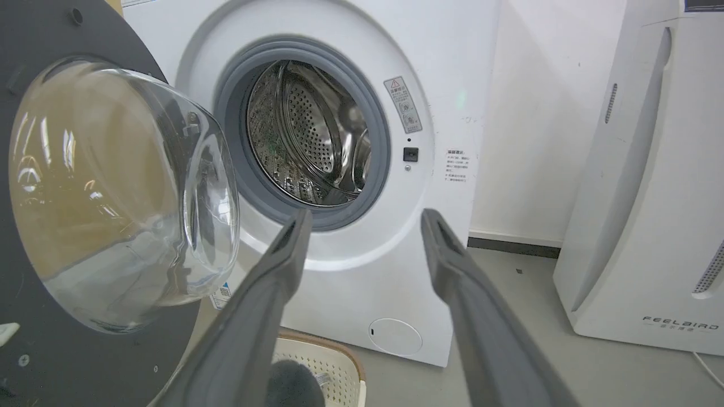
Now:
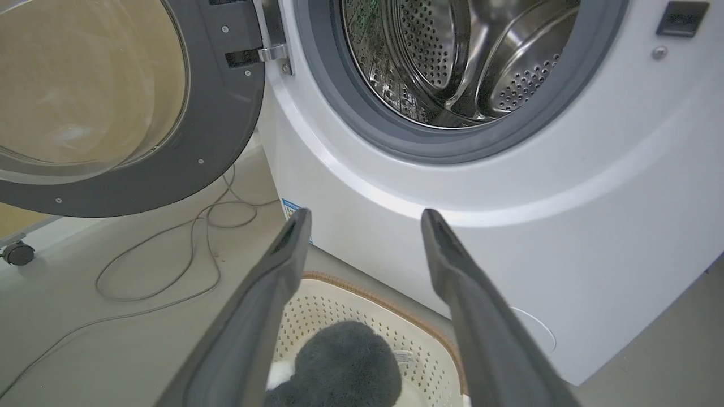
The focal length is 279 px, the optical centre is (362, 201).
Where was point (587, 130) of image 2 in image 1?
[392, 203]
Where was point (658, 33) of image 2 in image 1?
[404, 159]
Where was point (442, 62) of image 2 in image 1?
[326, 155]
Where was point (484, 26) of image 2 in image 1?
[349, 133]
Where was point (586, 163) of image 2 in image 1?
[397, 219]
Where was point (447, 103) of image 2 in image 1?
[335, 181]
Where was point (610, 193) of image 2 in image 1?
[410, 234]
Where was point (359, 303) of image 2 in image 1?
[283, 345]
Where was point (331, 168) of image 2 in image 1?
[249, 244]
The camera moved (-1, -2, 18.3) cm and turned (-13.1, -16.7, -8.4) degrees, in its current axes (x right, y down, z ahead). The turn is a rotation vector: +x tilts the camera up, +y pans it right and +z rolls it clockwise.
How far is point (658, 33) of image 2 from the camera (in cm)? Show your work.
Match in image 1: (404, 159)
Lens distortion: too large to triangulate
Depth ≈ 18.3 cm
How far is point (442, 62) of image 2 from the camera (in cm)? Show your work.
Match in image 1: (326, 155)
Lens distortion: small
Without the rotation = (326, 155) rotated by (13.1, 16.7, 8.4) degrees = (421, 86)
Shift in y = 86 − 62 = 24 px
Pixels from centre = 86 − 201 = -115 px
Depth = (focal length × move down − pixels from centre × move ahead) ÷ shift = (279 × (-2) − (-115) × 18.3) ÷ 24 = (-558 − (-2104.5)) ÷ 24 = 1546.5 ÷ 24 = 64.4 cm
